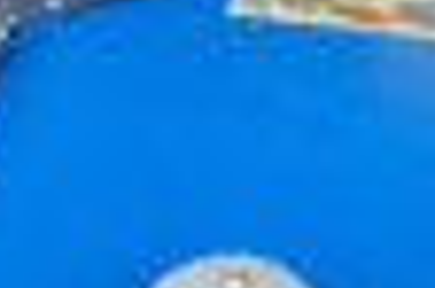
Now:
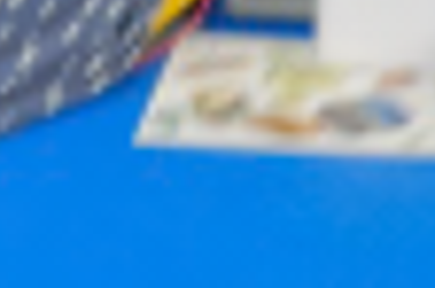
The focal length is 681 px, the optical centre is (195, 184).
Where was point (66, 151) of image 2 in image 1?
[157, 21]
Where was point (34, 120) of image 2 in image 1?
out of view
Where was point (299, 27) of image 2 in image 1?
out of view
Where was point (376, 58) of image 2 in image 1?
out of view
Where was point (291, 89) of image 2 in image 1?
out of view
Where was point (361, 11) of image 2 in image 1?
out of view
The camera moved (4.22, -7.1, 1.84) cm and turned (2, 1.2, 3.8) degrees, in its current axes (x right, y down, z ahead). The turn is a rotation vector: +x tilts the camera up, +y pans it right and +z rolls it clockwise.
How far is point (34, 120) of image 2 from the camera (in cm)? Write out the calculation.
Same point in image 1: out of view, so can't triangulate
Estimated depth ≈ 46.7 cm
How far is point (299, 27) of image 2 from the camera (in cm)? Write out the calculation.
Same point in image 1: out of view, so can't triangulate
Estimated depth ≈ 56.2 cm
